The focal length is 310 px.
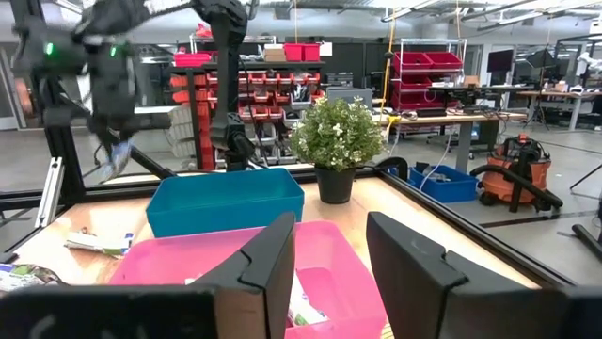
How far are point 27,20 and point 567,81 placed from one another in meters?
6.17

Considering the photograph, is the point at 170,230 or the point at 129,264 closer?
the point at 129,264

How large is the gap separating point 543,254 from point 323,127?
2197mm

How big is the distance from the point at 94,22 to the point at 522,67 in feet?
18.50

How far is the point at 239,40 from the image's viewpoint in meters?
0.68

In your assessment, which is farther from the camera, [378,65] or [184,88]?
[378,65]

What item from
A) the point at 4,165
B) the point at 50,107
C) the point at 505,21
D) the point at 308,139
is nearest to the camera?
the point at 50,107

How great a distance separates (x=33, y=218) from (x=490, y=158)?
330.3cm

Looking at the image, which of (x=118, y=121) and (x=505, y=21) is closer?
(x=118, y=121)

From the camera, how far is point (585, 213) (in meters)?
2.57

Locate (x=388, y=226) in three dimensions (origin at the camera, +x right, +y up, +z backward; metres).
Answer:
(0.026, -0.017, -0.092)

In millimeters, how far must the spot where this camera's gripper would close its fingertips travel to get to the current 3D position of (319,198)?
565

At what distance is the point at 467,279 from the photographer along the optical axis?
60 millimetres

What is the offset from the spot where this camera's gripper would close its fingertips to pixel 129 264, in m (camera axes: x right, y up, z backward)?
(-0.206, -0.086, -0.231)

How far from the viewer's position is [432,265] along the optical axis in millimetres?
67

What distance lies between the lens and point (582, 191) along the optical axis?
3.06m

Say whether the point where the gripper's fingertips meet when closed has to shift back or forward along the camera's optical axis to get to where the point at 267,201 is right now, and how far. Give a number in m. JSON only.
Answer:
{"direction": "forward", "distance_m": 0.378}

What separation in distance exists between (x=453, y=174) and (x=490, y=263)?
2.90 metres

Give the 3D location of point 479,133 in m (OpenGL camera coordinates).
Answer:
(2.150, 0.464, -3.682)

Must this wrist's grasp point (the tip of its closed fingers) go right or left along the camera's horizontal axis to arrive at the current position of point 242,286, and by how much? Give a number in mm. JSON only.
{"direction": "left", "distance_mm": 22}

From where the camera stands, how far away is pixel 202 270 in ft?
1.30

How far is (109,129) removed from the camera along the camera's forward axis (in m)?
0.50

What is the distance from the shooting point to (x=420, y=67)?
10.971ft

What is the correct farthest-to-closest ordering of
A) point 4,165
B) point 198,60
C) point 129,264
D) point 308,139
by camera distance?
point 4,165 > point 198,60 > point 308,139 > point 129,264

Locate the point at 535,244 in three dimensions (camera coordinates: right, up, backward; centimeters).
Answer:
(163.3, -51.1, -211.1)

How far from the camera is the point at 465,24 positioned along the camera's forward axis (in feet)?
15.07

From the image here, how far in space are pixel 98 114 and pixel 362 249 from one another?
0.47 metres
